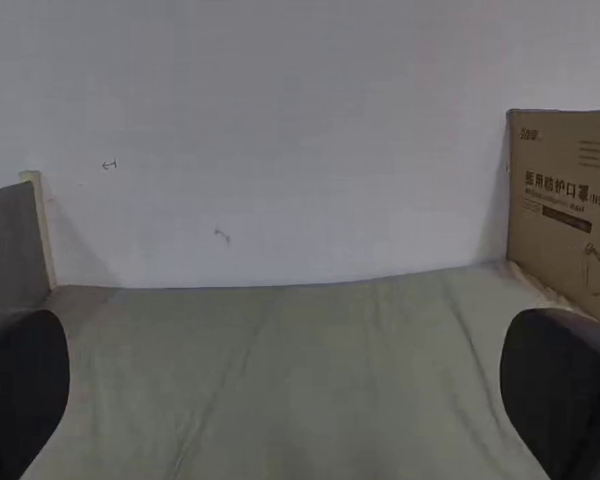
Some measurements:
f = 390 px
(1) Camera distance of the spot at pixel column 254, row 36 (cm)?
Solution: 97.1 cm
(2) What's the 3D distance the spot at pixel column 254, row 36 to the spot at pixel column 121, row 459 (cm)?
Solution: 103.8 cm
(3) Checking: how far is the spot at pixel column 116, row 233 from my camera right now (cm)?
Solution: 112.0 cm
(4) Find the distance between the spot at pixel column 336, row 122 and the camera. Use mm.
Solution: 1063 mm
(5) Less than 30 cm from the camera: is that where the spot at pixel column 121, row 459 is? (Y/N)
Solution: N
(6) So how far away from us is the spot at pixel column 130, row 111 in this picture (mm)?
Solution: 1012 mm
